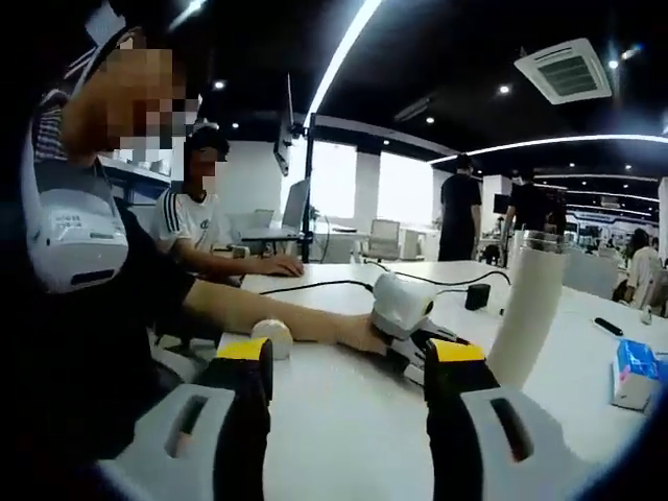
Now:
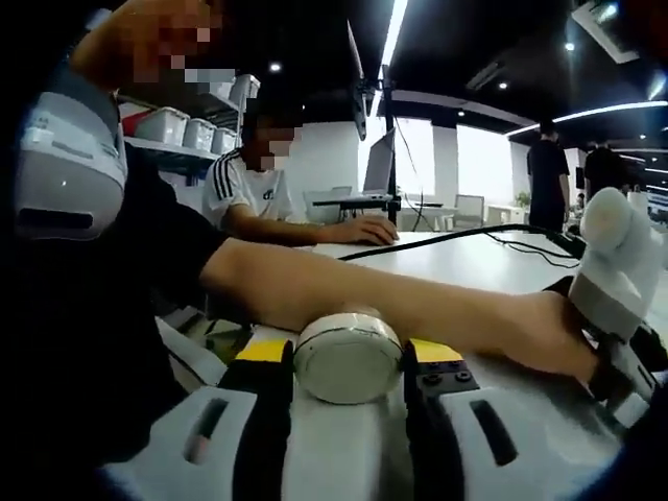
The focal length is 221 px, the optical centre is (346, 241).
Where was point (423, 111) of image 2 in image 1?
[349, 137]
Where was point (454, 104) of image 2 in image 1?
[381, 133]
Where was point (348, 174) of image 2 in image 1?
[270, 195]
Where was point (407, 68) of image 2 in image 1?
[340, 98]
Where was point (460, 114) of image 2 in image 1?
[386, 142]
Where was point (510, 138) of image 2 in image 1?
[433, 165]
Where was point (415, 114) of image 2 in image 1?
[342, 139]
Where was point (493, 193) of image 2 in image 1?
[411, 216]
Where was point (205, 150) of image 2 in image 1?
[145, 169]
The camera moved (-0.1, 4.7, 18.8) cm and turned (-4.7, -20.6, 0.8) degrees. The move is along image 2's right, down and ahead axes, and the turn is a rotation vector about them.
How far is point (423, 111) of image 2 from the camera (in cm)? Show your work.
Match in image 1: (349, 137)
Lens distortion: too large to triangulate
Depth by eye ≈ 386.2 cm
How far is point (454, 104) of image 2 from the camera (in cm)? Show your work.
Match in image 1: (381, 133)
Lens distortion: too large to triangulate
Depth by eye ≈ 318.3 cm
